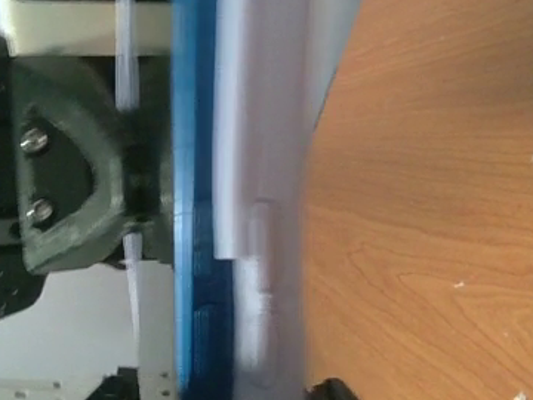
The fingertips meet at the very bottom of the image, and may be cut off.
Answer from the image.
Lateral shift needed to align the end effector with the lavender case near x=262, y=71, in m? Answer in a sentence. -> Measured sideways from the fingers, the position of the lavender case near x=262, y=71 is 0.004 meters to the right.
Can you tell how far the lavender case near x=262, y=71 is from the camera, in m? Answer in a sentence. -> As far as I can tell, the lavender case near x=262, y=71 is 0.067 meters from the camera.
